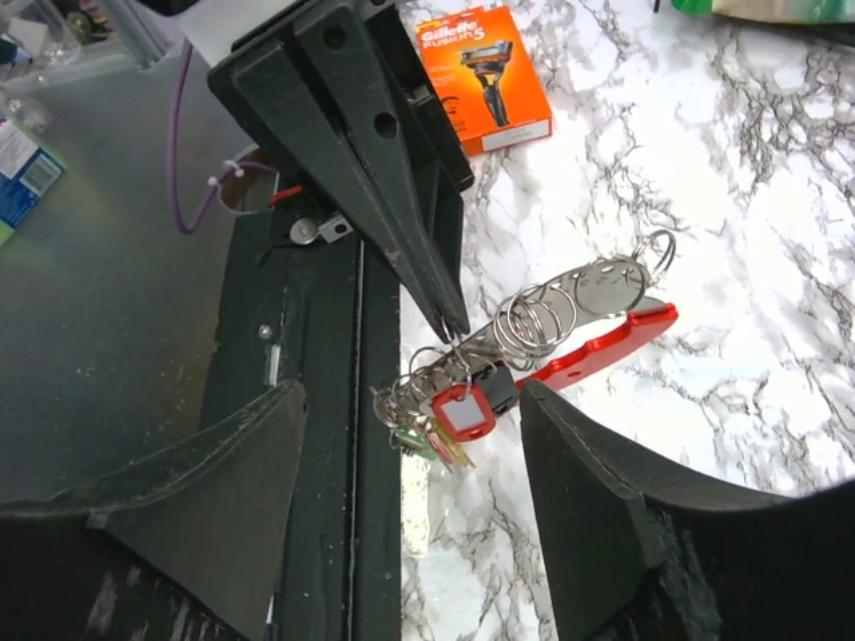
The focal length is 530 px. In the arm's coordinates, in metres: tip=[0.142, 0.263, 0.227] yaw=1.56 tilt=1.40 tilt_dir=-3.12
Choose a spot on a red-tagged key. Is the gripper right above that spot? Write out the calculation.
Red-tagged key: at (468, 419)
Spot straight below the gripper: (485, 521)
Offset right in the picture ≈ 0.007 m, ignoring height (the point only appears left of the landing spot because of the viewpoint)
Offset up in the picture ≈ 0.022 m
Picture right, in the arm's axes = (cos(yaw), sin(yaw)) = (cos(1.56), sin(1.56)) = (0.011, 1.000)
Picture up, in the arm's axes = (-sin(yaw), cos(yaw)) = (-1.000, 0.011)
Move = offset right * picture right + offset up * picture up = 0.007 * (0.011, 1.000) + 0.022 * (-1.000, 0.011) = (-0.022, 0.007) m
New position = tip + move = (0.142, 0.263) + (-0.022, 0.007) = (0.120, 0.270) m
Length of the move = sqrt((-0.022)^2 + 0.007^2) = 0.023 m
Lined up (within 0.02 m)? 0.023 >= 0.02, so no
